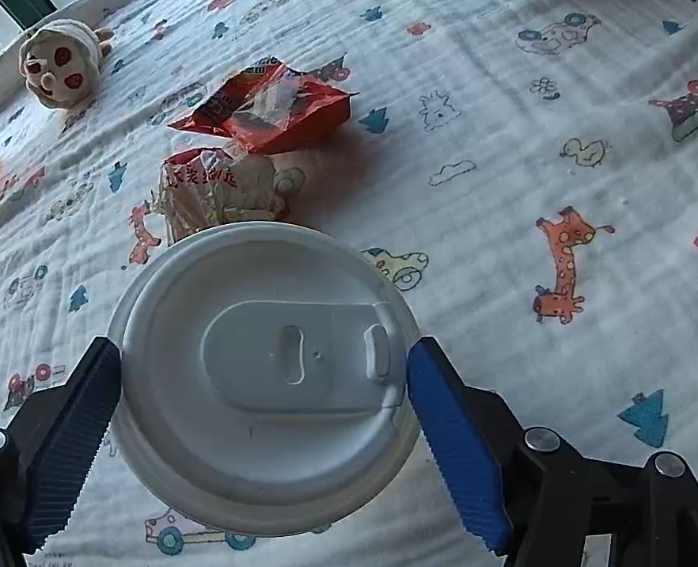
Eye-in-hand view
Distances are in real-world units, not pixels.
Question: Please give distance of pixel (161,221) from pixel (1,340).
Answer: 14.6 centimetres

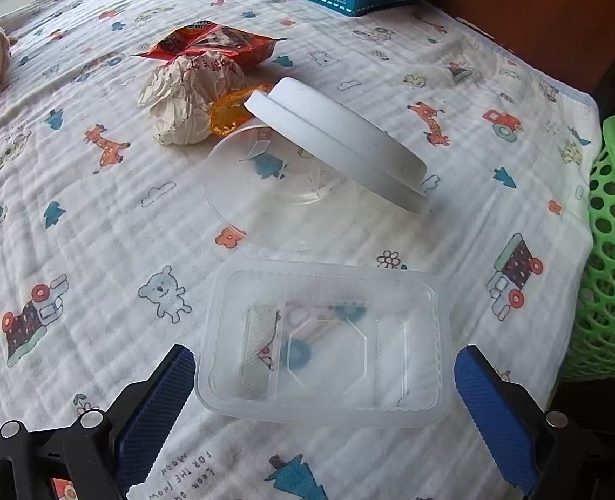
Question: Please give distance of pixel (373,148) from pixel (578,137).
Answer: 30.2 centimetres

